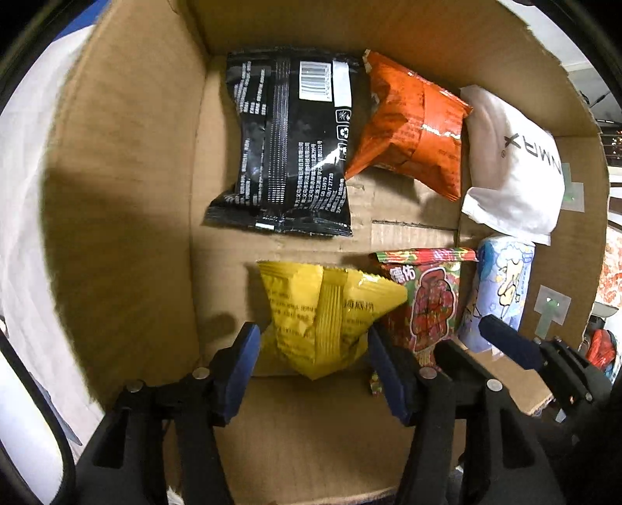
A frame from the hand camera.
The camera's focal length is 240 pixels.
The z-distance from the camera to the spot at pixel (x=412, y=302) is 13.4 centimeters.
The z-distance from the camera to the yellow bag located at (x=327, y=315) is 10.1 centimeters.
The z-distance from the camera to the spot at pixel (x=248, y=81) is 9.8 centimeters.
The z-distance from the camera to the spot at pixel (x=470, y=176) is 14.0 centimeters.
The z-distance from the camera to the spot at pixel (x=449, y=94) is 10.7 centimeters.
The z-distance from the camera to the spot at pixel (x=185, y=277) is 11.4 centimeters.
